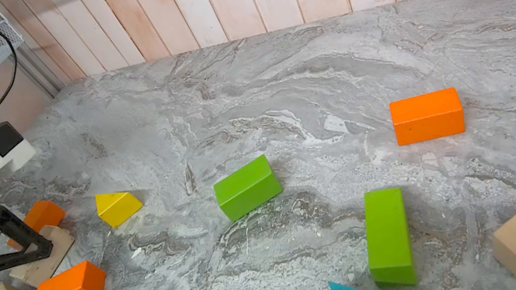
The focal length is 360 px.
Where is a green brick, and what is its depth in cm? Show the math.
Location: (391, 261)
Opposite edges: (367, 242), (408, 235)
Apparent size = sqrt((408 - 367)^2 + (242 - 235)^2) = 42 px
Actual size ≈ 3.0 cm
Distance = focal length * actual size / apparent size = 360 * 3.0 / 42 = 25.7 cm
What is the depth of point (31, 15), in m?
0.781
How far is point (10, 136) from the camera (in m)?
0.391
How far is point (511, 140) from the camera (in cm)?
30.5
